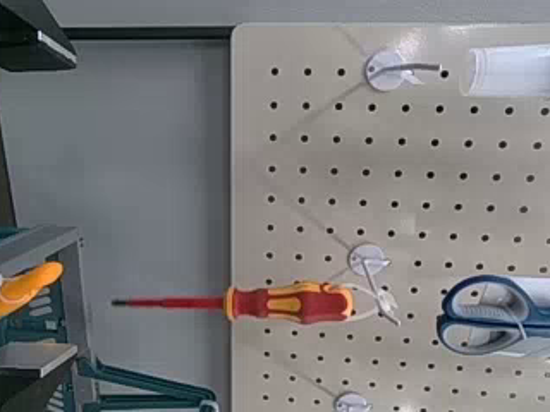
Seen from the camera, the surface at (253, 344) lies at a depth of 40 centimeters.
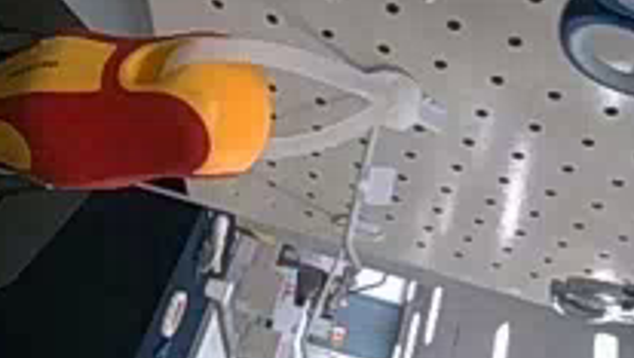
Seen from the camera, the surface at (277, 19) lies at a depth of 33 centimeters.
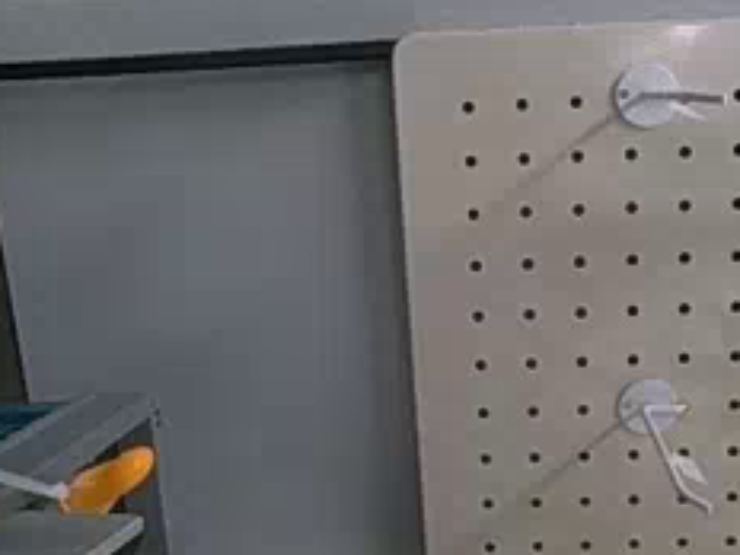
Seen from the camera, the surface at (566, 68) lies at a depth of 35 centimeters.
